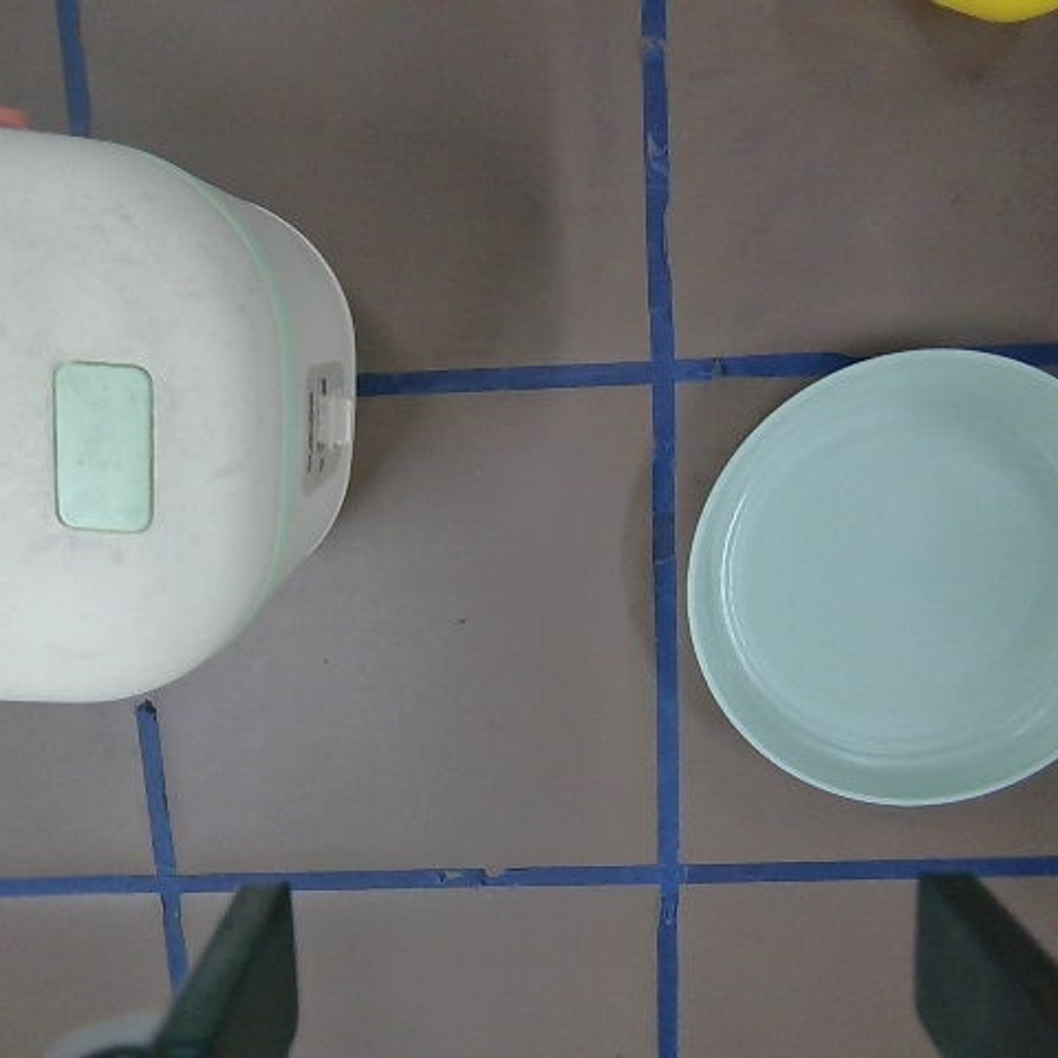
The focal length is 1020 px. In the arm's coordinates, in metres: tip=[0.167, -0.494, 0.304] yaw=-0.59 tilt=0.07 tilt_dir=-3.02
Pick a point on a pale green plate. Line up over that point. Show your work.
Pale green plate: at (926, 556)
Spot straight below the gripper: (585, 564)
Gap right in the image ≈ 0.151 m
Gap up in the image ≈ 0.003 m
Image right, in the arm's axes = (cos(yaw), sin(yaw)) = (cos(-0.59), sin(-0.59)) = (0.831, -0.556)
Image up, in the arm's axes = (-sin(yaw), cos(yaw)) = (0.556, 0.831)
Move = gap right * image right + gap up * image up = 0.151 * (0.831, -0.556) + 0.003 * (0.556, 0.831) = (0.127, -0.081) m
New position = tip + move = (0.167, -0.494) + (0.127, -0.081) = (0.294, -0.575) m
Length of the move = sqrt(0.127^2 + (-0.081)^2) = 0.151 m
Lined up before the move (within 0.02 m)? 0.151 >= 0.02, so no
